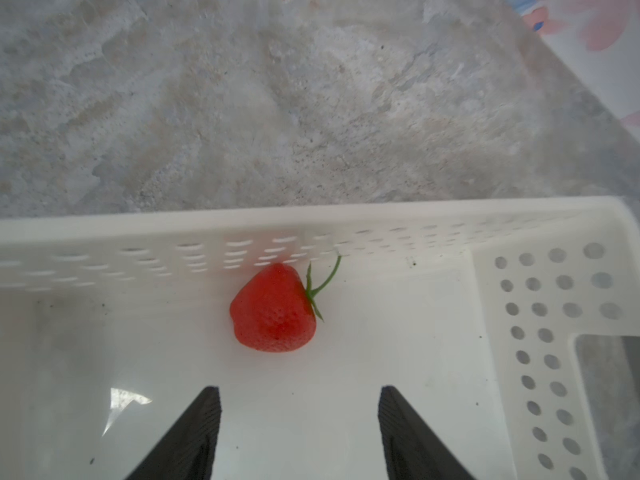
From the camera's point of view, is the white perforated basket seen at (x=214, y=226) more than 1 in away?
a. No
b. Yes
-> b. Yes
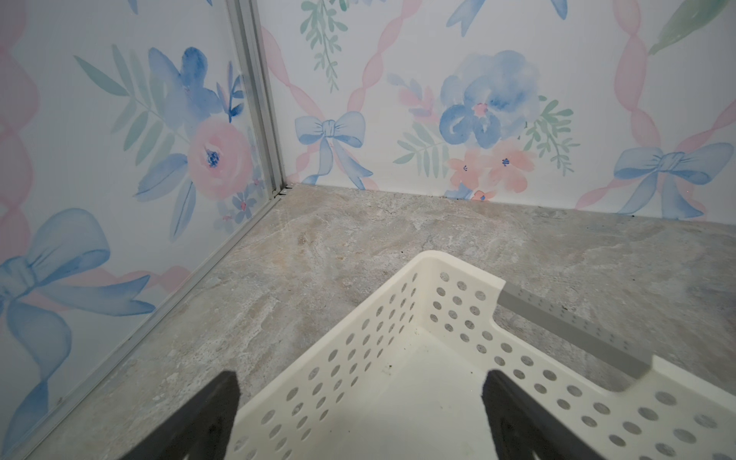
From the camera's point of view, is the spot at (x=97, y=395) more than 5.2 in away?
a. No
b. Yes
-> b. Yes
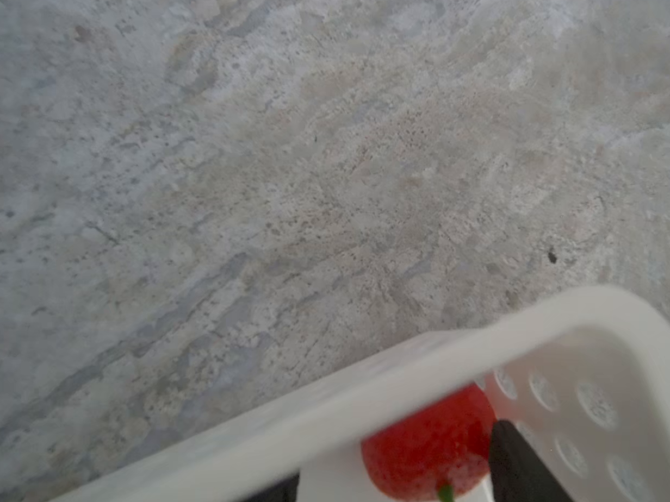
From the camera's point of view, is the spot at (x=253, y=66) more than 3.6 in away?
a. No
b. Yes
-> b. Yes
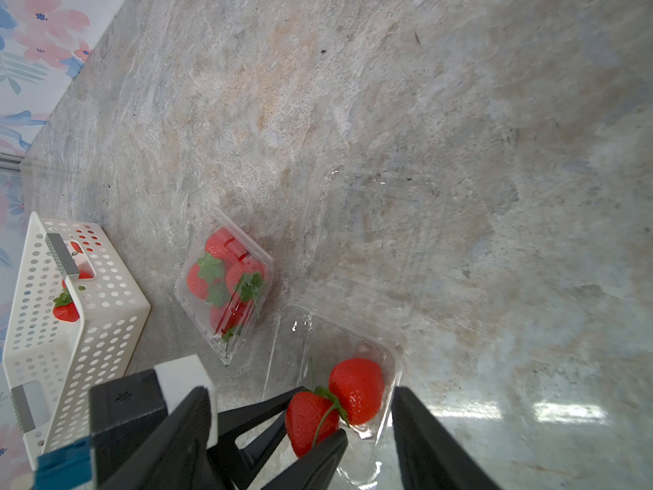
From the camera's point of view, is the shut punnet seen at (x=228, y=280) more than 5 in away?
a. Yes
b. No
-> a. Yes
